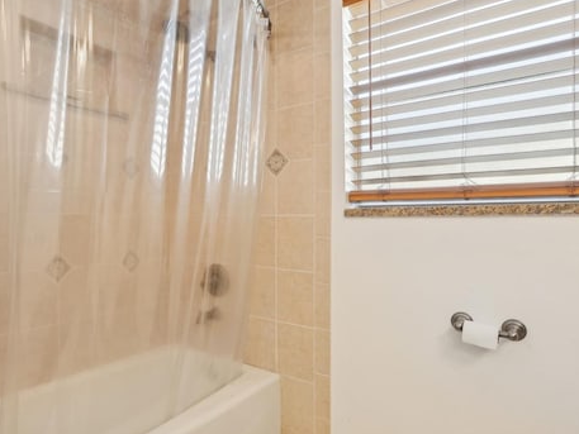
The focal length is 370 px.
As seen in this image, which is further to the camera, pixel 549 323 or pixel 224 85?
pixel 224 85

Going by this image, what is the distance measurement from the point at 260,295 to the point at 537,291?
1.00 m

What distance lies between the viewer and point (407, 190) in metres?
1.35

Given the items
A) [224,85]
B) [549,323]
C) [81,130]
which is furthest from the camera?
[224,85]

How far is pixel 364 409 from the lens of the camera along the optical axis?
1.41 meters

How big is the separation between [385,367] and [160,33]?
1.33m

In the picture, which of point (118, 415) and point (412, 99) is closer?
point (118, 415)

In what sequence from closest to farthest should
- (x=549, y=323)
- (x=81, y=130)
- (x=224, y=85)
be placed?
(x=81, y=130)
(x=549, y=323)
(x=224, y=85)

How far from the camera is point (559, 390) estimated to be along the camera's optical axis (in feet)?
3.71

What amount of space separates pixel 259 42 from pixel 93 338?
1265 millimetres

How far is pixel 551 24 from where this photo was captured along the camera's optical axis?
117cm

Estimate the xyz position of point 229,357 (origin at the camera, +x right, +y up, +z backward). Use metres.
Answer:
(-0.25, -0.57, -1.49)

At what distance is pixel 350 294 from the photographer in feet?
4.73

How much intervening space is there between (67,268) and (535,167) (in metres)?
1.36

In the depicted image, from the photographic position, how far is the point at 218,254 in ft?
4.55

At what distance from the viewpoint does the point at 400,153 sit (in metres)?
1.38

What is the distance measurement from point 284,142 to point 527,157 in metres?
0.84

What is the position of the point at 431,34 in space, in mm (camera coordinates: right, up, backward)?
(467, 610, -1334)

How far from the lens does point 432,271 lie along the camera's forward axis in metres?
1.29

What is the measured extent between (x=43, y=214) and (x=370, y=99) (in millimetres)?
1150

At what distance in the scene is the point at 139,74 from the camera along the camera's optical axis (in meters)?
1.06

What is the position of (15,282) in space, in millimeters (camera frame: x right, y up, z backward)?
(-617, -148, -777)
